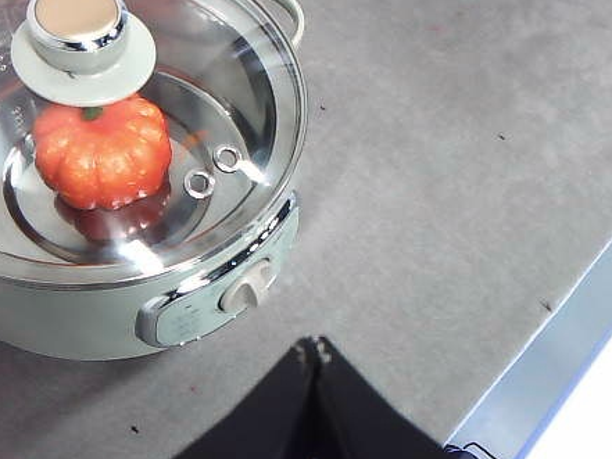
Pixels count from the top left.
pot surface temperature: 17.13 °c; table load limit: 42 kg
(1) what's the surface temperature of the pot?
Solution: 17.13 °c
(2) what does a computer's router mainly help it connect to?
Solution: a network or the internet
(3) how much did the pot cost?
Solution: i can't tell the pot's price from a photo.
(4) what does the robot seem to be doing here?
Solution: it seems to be working with a covered electric pot, maybe to take off the lid or turn the knob.
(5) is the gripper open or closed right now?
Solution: it looks closed
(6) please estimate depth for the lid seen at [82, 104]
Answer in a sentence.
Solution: The distance between the camera and the lid seen at [82, 104] comes out to 322 mm.
